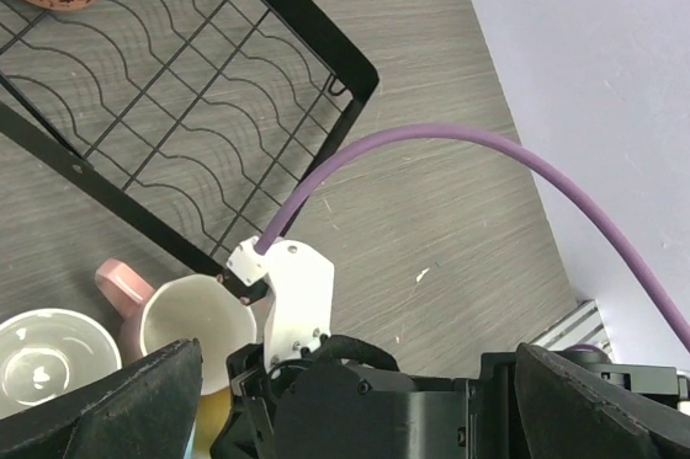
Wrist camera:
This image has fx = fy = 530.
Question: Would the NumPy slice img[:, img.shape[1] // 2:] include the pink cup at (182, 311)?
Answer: no

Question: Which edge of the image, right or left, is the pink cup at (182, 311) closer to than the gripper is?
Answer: left

